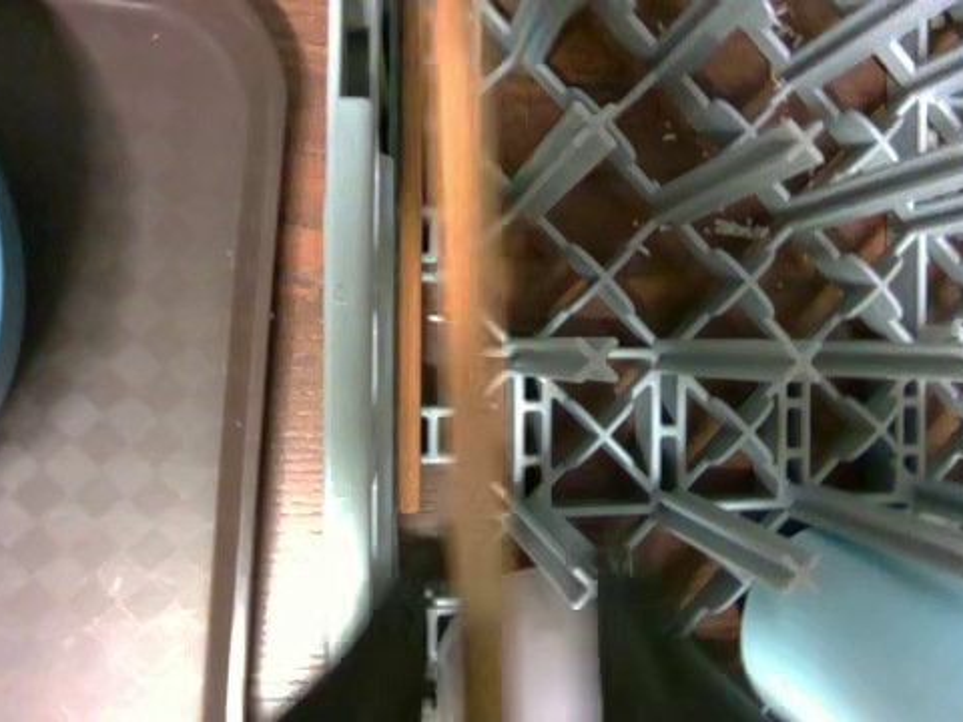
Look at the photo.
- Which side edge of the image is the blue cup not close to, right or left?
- left
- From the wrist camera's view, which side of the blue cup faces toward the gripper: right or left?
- left
